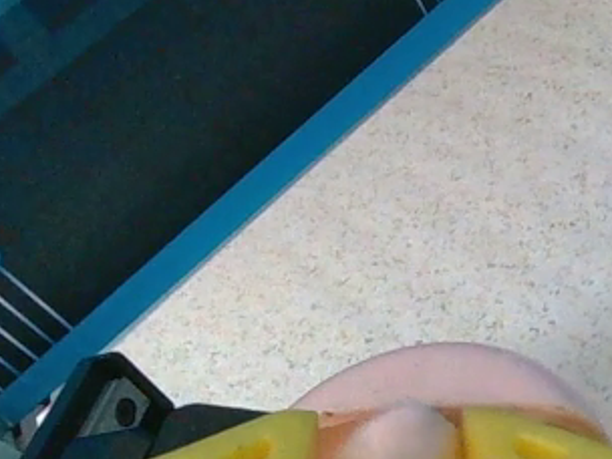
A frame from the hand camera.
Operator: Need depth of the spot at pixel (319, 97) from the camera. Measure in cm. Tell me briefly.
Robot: Along the camera's viewing axis, the spot at pixel (319, 97) is 73.0cm out.
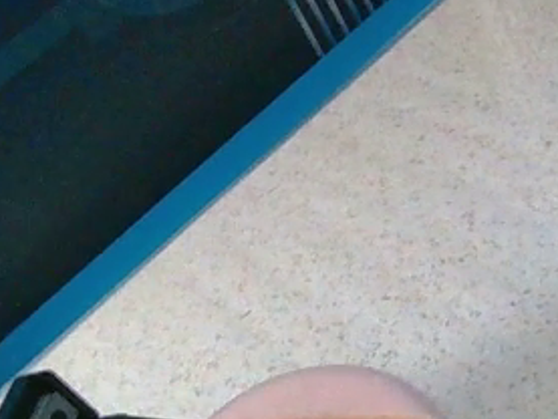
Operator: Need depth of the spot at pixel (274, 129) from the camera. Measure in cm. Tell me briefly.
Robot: Along the camera's viewing axis, the spot at pixel (274, 129) is 74.6cm out.
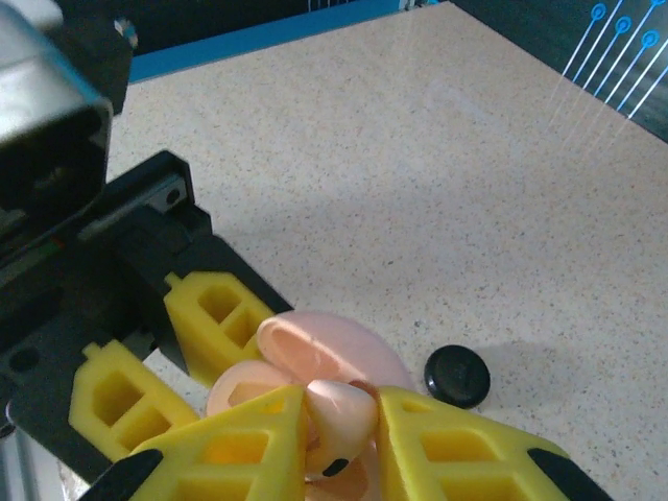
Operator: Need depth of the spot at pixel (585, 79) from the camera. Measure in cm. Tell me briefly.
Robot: Along the camera's viewing axis, the spot at pixel (585, 79) is 55.9cm out.
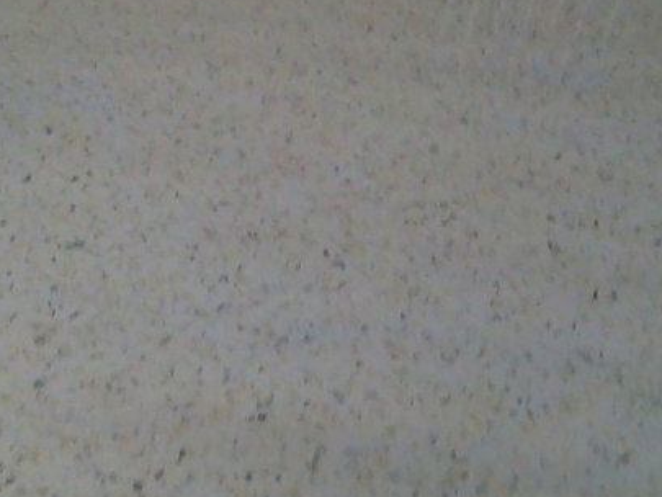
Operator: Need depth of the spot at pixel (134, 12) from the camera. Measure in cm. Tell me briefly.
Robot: Along the camera's viewing axis, the spot at pixel (134, 12) is 35.6cm out.
